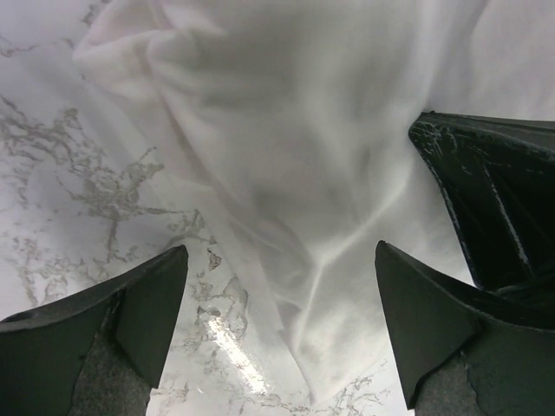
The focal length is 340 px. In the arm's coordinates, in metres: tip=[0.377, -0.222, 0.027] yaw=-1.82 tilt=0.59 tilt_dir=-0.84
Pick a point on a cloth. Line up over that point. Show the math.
Cloth: pixel (278, 107)
Going straight down, the gripper lands at: (278, 251)
Error right in the image: about -0.002 m
Error up in the image: about 0.061 m
Image right, in the arm's axes = (cos(yaw), sin(yaw)) = (cos(-1.82), sin(-1.82)) = (-0.247, -0.969)
Image up, in the arm's axes = (-sin(yaw), cos(yaw)) = (0.969, -0.247)
Move = error right * image right + error up * image up = -0.002 * (-0.247, -0.969) + 0.061 * (0.969, -0.247) = (0.060, -0.013) m
Goal = tip + move = (0.377, -0.222) + (0.060, -0.013) = (0.437, -0.235) m
Distance to move = sqrt(0.060^2 + (-0.013)^2) = 0.061 m
Lined up before moving (within 0.02 m)? 0.061 >= 0.02, so no
